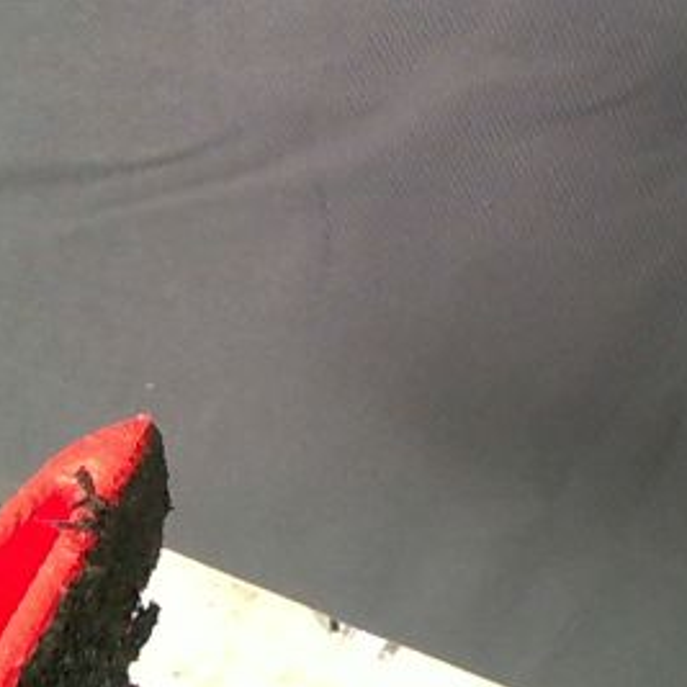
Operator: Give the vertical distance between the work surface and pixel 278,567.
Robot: 0 centimeters
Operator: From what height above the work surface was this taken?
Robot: 17 centimeters
